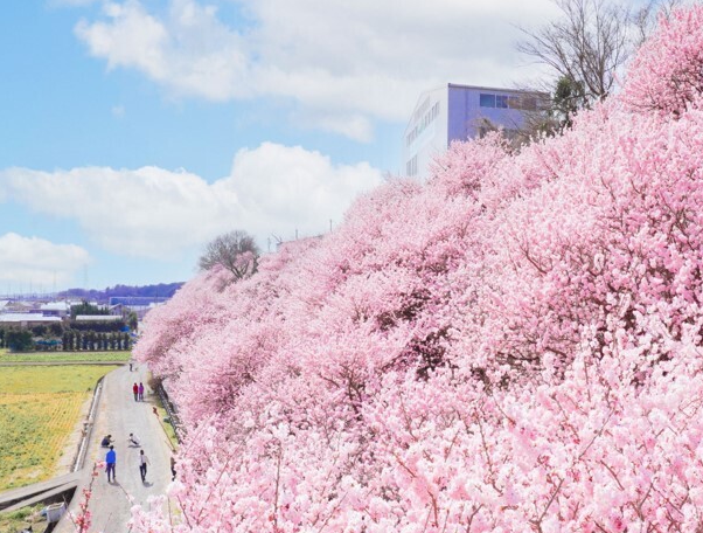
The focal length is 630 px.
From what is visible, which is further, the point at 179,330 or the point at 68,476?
the point at 179,330

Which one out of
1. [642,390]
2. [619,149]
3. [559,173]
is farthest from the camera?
[559,173]

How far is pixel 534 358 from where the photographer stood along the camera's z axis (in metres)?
11.8

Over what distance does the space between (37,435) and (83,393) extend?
905 inches

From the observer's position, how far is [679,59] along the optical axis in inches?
797

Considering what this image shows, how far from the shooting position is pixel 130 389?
75.5 metres

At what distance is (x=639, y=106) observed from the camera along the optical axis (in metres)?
20.7

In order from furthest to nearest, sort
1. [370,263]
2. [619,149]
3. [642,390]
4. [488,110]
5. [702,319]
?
[488,110] → [370,263] → [619,149] → [702,319] → [642,390]

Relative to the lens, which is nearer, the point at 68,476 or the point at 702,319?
the point at 702,319

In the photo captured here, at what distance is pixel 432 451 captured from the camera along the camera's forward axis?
5.98 m

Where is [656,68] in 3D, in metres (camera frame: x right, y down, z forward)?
(9.98, -6.38, 20.54)

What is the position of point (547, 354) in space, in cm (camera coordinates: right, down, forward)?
(254, 116, 789)

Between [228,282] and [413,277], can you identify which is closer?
[413,277]

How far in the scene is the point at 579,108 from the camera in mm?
25567

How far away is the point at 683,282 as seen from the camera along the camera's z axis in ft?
32.5

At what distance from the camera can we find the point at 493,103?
60.3 m

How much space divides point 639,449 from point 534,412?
1.48 meters

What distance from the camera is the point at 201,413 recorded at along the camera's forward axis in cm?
2567

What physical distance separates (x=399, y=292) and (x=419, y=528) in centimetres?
1427

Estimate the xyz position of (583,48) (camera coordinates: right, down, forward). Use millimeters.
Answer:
(10118, -9349, 27656)

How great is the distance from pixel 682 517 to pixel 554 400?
92.3 inches

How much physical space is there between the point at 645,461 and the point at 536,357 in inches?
293

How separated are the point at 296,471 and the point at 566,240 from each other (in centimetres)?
688
